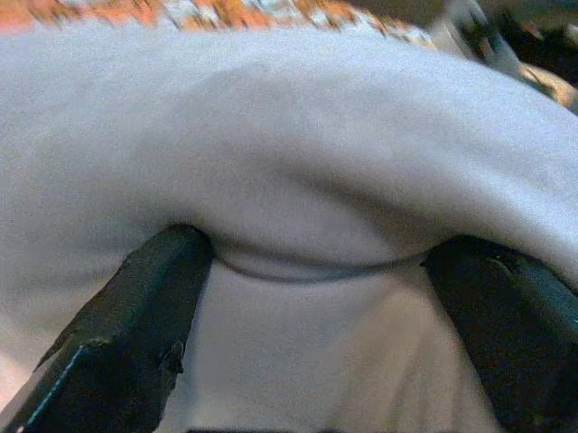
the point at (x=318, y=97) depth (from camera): 8.8 cm.
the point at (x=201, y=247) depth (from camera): 9.0 cm.
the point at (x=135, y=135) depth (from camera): 9.3 cm.
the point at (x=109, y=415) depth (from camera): 6.0 cm.
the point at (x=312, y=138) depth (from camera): 8.3 cm.
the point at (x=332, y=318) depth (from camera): 9.2 cm.
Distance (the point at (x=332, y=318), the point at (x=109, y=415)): 5.1 cm.
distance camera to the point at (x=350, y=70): 9.3 cm.
